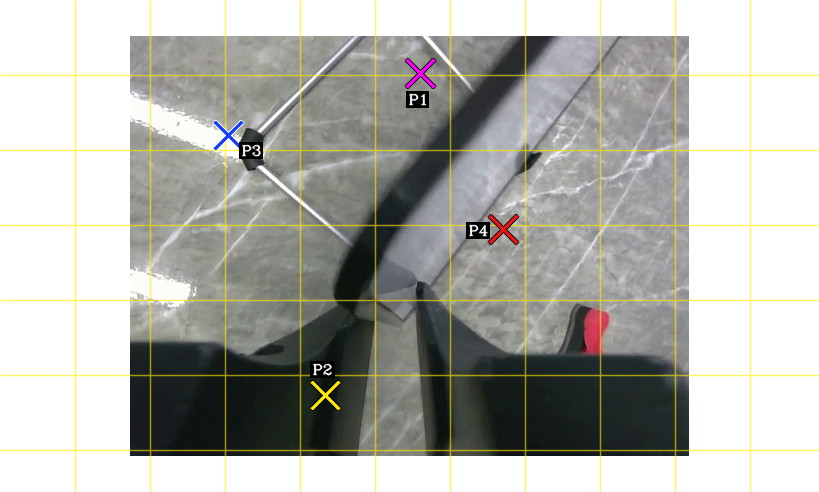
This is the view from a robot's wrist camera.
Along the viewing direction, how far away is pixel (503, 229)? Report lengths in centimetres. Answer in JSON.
{"result_cm": 30.9}
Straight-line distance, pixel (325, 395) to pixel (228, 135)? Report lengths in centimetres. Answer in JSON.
{"result_cm": 19.8}
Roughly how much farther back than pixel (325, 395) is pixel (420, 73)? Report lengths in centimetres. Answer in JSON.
{"result_cm": 18.8}
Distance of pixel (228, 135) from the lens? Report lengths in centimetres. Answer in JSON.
{"result_cm": 21.2}
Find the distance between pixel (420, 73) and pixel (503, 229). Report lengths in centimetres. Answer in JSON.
{"result_cm": 14.8}
